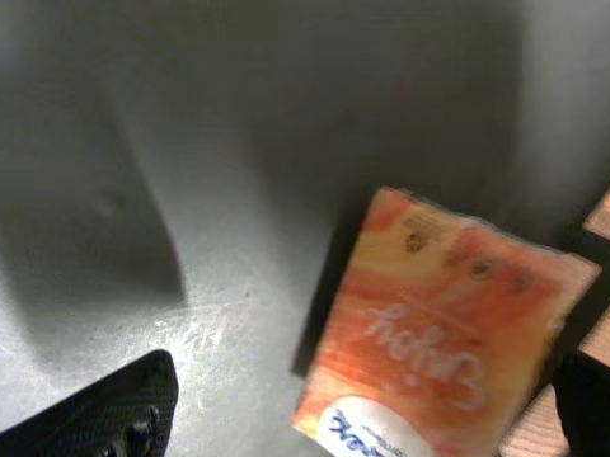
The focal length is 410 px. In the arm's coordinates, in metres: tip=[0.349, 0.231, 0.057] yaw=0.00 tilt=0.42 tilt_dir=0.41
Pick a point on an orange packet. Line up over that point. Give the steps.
Orange packet: pixel (442, 337)
Going straight down, the gripper lands at: (338, 343)
Gap right in the picture: about 0.020 m
Gap up in the picture: about 0.008 m
Picture right, in the arm's axes = (cos(yaw), sin(yaw)) = (cos(0.00), sin(0.00)) = (1.000, 0.000)
Picture up, in the arm's axes = (-sin(yaw), cos(yaw)) = (0.000, 1.000)
Move = gap right * picture right + gap up * picture up = 0.020 * (1.000, 0.000) + 0.008 * (0.000, 1.000) = (0.020, 0.008) m
New position = tip + move = (0.349, 0.231) + (0.020, 0.008) = (0.369, 0.239) m
Distance to move = sqrt(0.020^2 + 0.008^2) = 0.022 m
Already lined up (within 0.02 m)? 0.022 >= 0.02, so no
